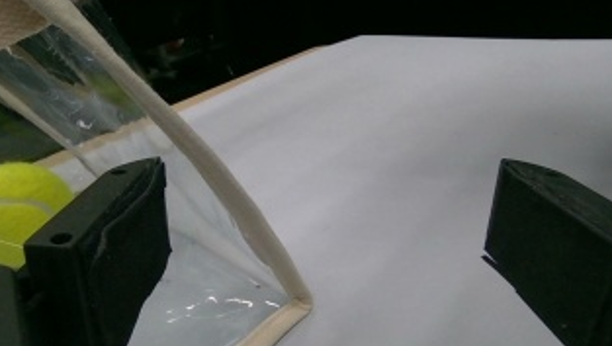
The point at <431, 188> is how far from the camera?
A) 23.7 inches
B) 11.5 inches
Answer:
B
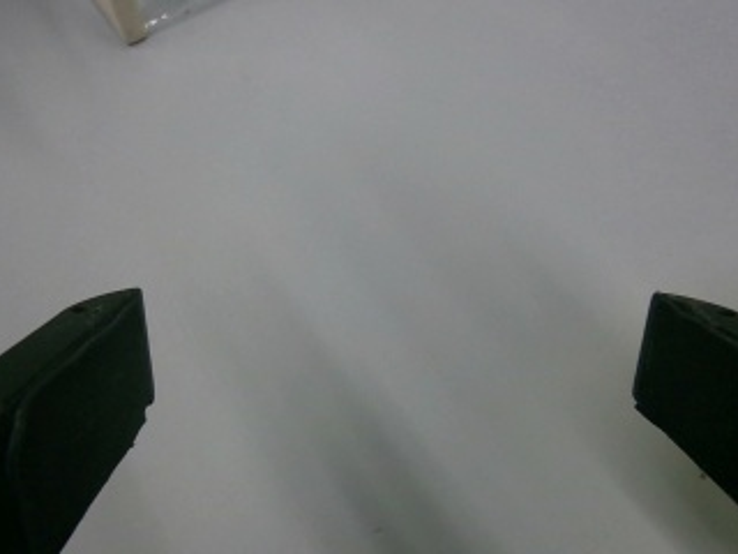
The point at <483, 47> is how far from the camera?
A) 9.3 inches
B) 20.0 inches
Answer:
A
